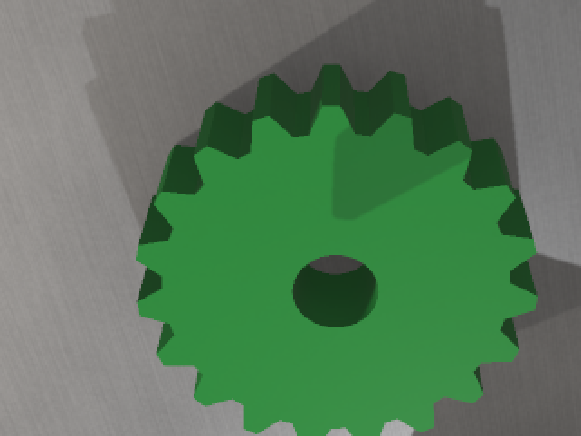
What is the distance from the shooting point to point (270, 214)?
16.6 centimetres

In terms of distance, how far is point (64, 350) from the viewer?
0.648 feet

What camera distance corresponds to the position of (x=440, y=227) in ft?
0.544

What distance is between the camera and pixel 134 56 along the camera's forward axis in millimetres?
172

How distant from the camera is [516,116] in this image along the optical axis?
0.174 meters

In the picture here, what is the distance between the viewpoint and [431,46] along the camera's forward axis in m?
0.169

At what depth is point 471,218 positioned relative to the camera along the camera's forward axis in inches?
6.49

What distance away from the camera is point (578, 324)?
0.629ft
